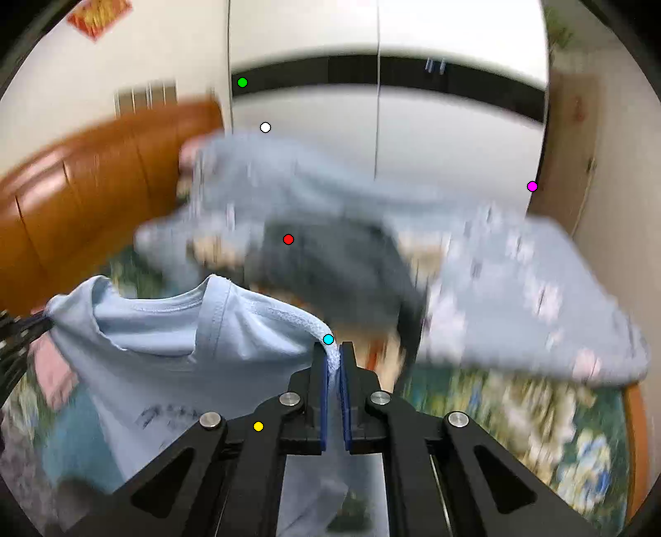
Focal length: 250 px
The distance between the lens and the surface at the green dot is 134.1 cm.
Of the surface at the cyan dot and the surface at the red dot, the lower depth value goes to the surface at the cyan dot.
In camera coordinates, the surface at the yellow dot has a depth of 6.5 cm.
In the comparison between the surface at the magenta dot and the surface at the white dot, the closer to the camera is the surface at the magenta dot.
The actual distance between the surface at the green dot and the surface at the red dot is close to 174.4 cm.
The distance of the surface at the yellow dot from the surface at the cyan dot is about 5.3 cm.
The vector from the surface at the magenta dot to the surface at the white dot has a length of 186.0 cm.
